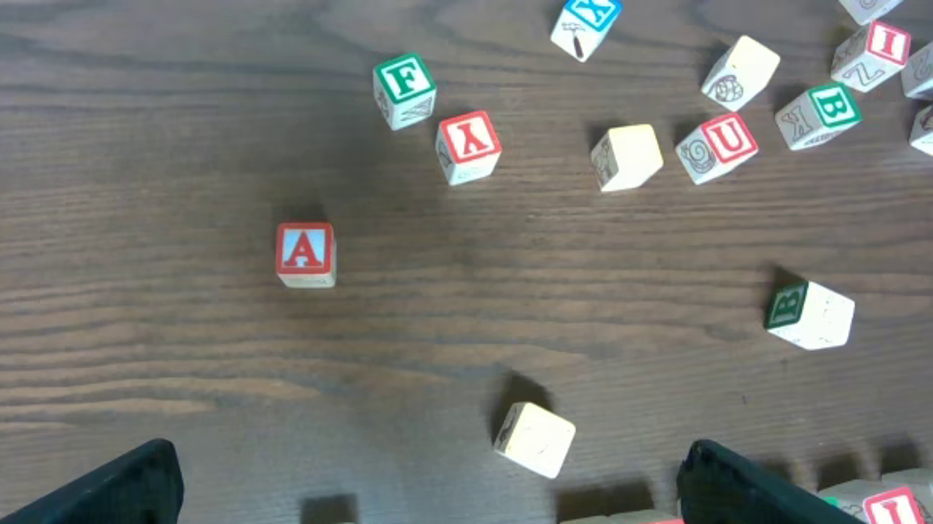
The lateral move that lines the hand up with the green-lettered cube @ (x=822, y=113) is 26 cm right.
The distance from the camera to the block @ (x=744, y=70) is 34 cm.
Along the camera's viewing axis, the green-lettered cube @ (x=822, y=113) is 34 cm out.
